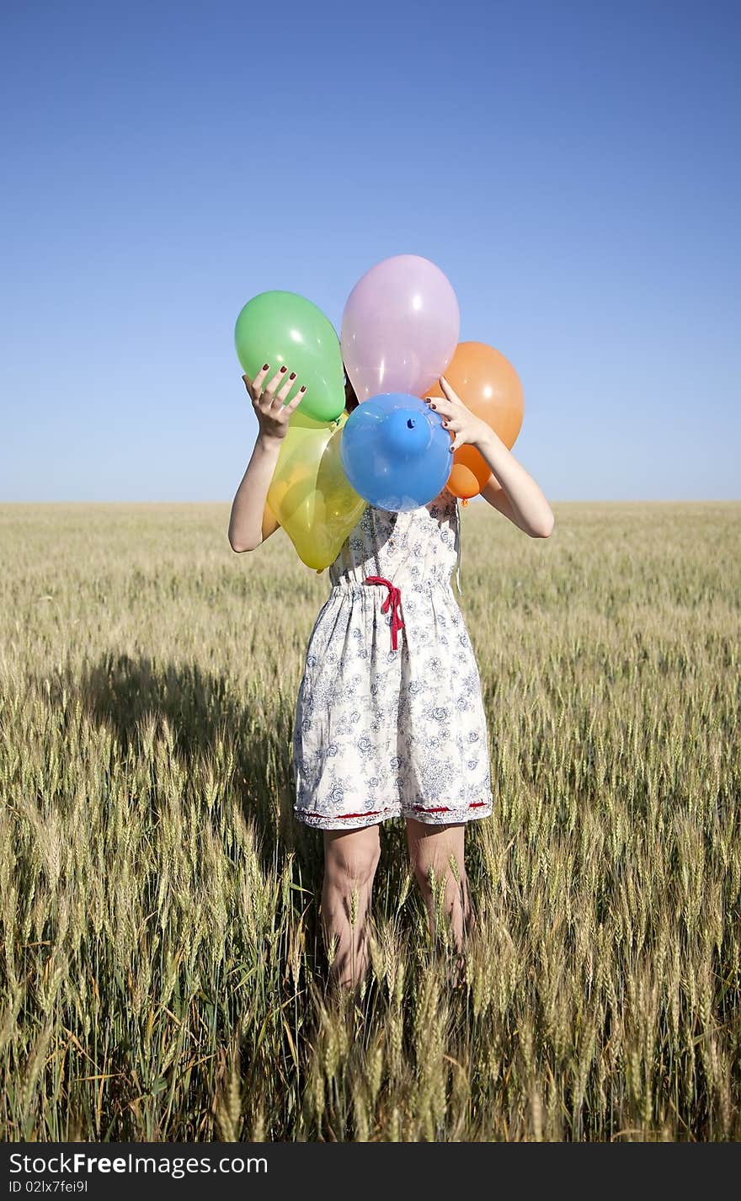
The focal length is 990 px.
the green balloon seen at (293,349) breadth = 0.17 meters
object length the orange balloon seen at (487,403) = 0.27 meters
the pink balloon seen at (399,327) width across = 0.21 meters
depth reading for the blue balloon seen at (395,451) = 1.56 meters
direct distance the red ribbon bow seen at (391,602)–the blue balloon seen at (395,451) = 0.30 meters
object width the orange balloon seen at (487,403) = 0.18 meters
true width of the blue balloon seen at (395,451) = 0.19 meters
the red ribbon bow long side = 0.13 meters
